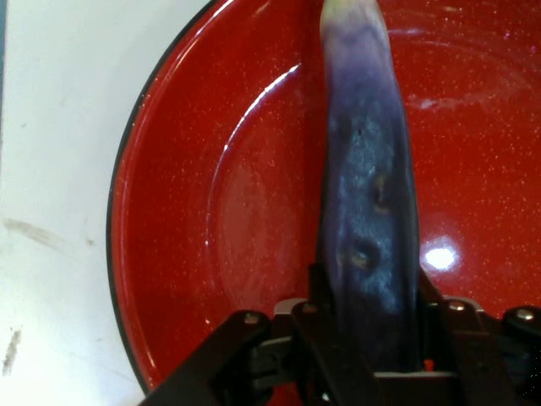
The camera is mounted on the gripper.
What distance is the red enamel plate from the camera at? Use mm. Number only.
226
